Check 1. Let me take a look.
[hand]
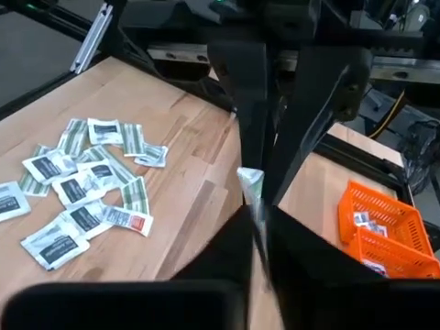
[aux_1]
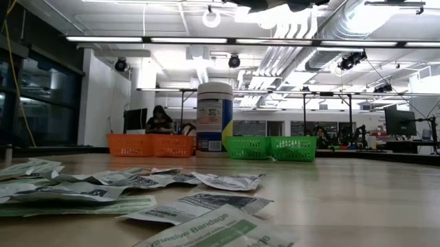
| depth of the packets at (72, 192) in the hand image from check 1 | 0.411 m |
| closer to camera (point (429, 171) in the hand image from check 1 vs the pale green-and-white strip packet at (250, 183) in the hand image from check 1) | the pale green-and-white strip packet at (250, 183) in the hand image from check 1 |
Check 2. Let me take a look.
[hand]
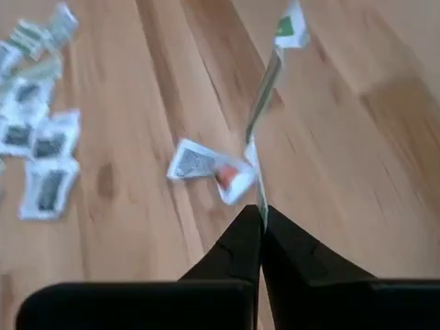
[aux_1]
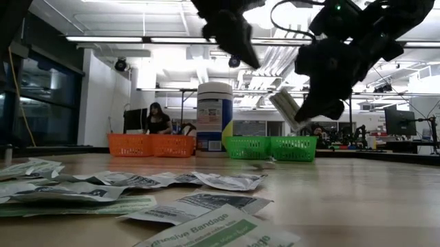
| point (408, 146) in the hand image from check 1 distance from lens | 2.038 m |
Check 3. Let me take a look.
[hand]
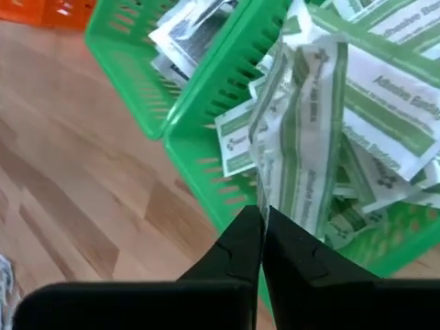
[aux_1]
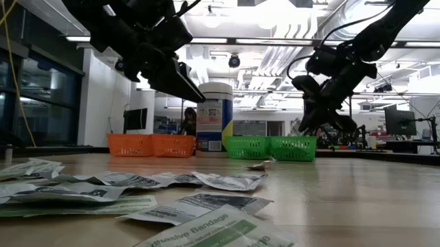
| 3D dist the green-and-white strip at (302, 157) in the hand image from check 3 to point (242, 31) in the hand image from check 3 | 0.061 m |
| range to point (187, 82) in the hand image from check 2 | 0.249 m |
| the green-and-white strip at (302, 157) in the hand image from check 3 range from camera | 0.121 m |
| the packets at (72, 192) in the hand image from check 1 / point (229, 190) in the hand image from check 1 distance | 0.238 m |
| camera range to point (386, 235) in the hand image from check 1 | 0.545 m |
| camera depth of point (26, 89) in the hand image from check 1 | 0.522 m |
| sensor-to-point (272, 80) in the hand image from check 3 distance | 0.123 m |
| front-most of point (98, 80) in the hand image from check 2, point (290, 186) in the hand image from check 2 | point (290, 186) in the hand image from check 2 |
